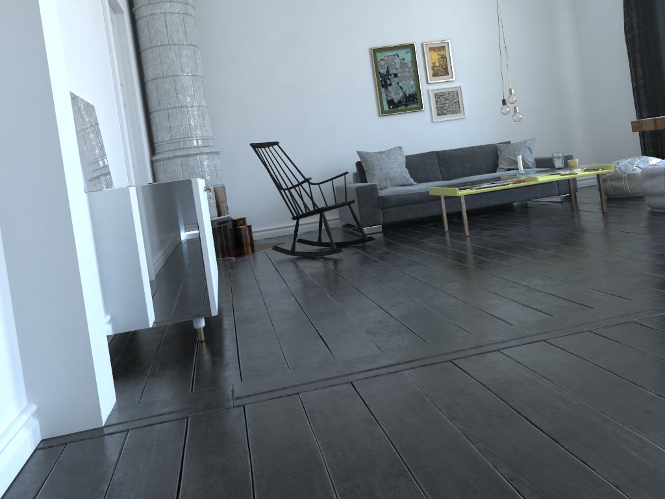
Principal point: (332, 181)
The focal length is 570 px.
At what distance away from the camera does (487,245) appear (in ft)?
13.1

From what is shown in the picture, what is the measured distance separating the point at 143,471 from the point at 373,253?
303cm

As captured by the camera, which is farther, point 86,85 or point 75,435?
point 86,85

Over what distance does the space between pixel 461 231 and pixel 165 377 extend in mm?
3230

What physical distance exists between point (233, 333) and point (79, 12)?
6.86ft

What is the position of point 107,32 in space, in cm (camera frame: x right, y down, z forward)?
(-165, -109, 419)

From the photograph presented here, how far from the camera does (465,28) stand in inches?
275

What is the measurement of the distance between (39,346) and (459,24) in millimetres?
6277

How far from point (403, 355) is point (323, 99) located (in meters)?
4.91

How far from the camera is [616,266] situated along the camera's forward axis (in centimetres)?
289

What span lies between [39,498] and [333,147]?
5466 millimetres

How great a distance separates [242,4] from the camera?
6476 millimetres

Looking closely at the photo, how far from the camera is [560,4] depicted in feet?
23.8

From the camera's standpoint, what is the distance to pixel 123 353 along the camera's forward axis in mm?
2556

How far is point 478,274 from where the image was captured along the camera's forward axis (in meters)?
3.14

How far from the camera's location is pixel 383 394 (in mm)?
1714

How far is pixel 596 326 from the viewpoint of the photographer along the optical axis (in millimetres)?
2034

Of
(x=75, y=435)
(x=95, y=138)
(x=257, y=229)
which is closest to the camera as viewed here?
(x=75, y=435)

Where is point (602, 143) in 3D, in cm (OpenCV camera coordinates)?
(336, -46, 711)

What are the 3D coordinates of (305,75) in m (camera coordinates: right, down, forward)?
(-0.31, -1.23, 6.61)

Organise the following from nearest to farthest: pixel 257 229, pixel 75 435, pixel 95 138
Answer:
1. pixel 75 435
2. pixel 95 138
3. pixel 257 229

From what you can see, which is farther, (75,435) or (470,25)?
(470,25)

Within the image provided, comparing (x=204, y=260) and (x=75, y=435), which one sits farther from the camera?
(x=204, y=260)
